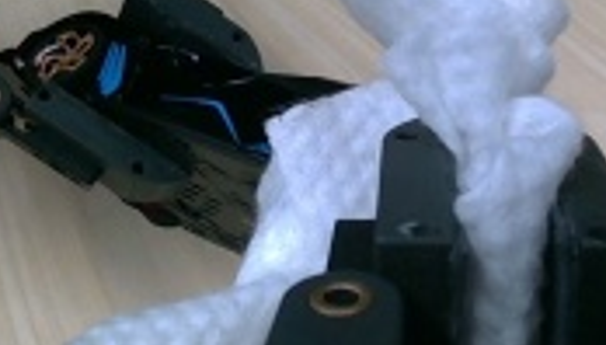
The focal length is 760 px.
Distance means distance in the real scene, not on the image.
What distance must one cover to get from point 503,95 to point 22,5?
0.308 m

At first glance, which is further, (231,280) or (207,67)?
(231,280)

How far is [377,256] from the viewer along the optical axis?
0.074m

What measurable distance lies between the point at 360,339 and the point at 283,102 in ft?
0.420

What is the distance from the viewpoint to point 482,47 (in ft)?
0.301

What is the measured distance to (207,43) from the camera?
0.196m

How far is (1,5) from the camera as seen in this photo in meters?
0.358

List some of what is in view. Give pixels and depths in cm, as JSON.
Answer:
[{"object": "twisted white wet wipe", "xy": [454, 33], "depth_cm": 9.3}]

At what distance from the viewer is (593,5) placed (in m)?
0.241

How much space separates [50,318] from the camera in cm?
23.3

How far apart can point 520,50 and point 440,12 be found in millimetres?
11

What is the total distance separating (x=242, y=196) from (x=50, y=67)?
0.183 feet

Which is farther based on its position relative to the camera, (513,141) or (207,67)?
(207,67)

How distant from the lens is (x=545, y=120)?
87mm

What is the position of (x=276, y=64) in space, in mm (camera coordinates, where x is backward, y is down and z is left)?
(-272, -39, 8)

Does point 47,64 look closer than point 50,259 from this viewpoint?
Yes

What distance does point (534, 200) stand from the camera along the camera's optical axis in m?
0.082

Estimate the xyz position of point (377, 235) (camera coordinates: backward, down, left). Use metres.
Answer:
(-0.075, 0.006, -0.008)
